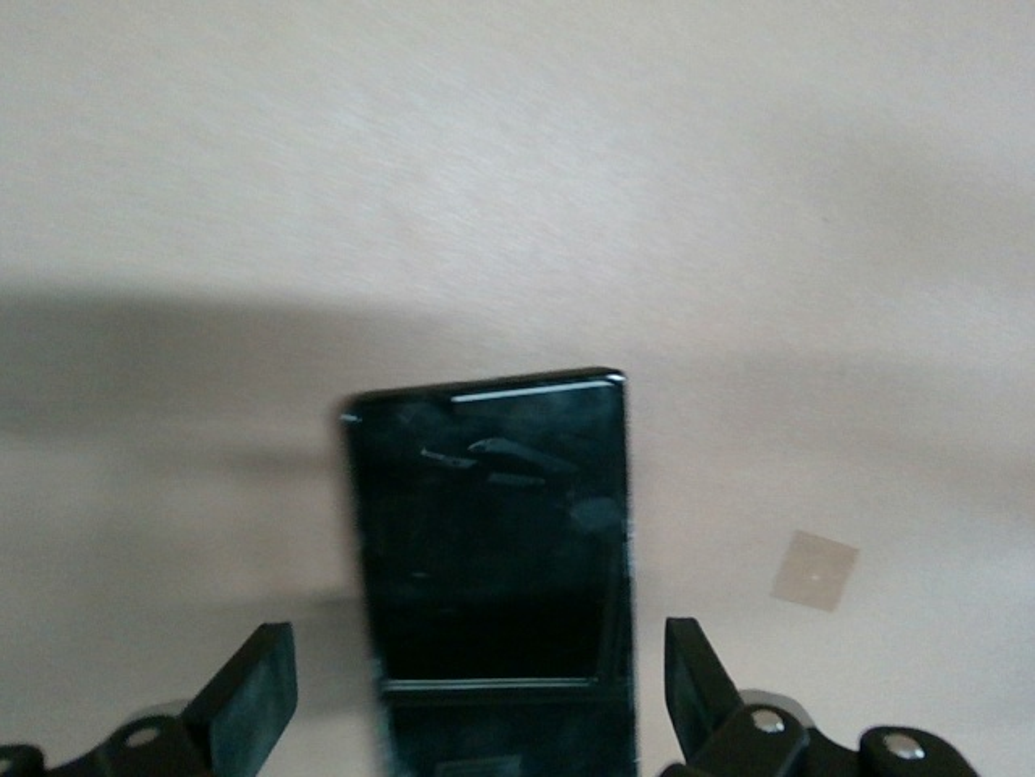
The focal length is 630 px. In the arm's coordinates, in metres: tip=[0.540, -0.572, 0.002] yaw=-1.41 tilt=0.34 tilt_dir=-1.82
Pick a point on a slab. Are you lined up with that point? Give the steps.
Slab: pixel (487, 536)
Going straight down, the gripper lands at: (481, 629)
Gap right in the image ~ 0.003 m
Gap up in the image ~ 0.026 m
Image right, in the arm's axes = (cos(yaw), sin(yaw)) = (cos(-1.41), sin(-1.41)) = (0.160, -0.987)
Image up, in the arm's axes = (-sin(yaw), cos(yaw)) = (0.987, 0.160)
Move = gap right * image right + gap up * image up = 0.003 * (0.160, -0.987) + 0.026 * (0.987, 0.160) = (0.026, 0.001) m
Target = tip + move = (0.540, -0.572) + (0.026, 0.001) = (0.566, -0.571) m
Length of the move = sqrt(0.026**2 + 0.001**2) = 0.026 m
Lined up (within 0.02 m)? 0.026 >= 0.02, so no
